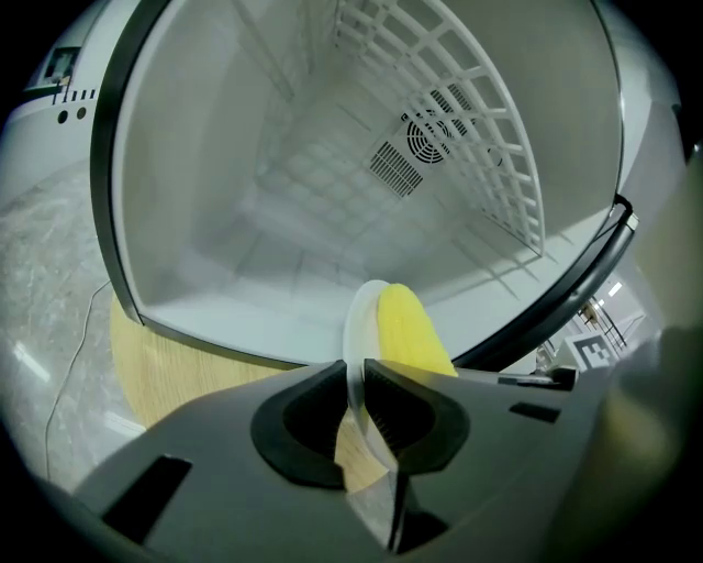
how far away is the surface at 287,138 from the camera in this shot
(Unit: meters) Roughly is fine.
0.17 m.

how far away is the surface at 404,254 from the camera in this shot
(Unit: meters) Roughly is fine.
0.34 m.

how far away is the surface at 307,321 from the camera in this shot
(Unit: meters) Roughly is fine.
0.17 m.

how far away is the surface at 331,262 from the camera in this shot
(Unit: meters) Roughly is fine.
0.28 m.

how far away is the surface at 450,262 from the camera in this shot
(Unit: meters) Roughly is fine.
0.30 m.

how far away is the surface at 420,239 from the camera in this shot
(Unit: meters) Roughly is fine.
0.32 m.

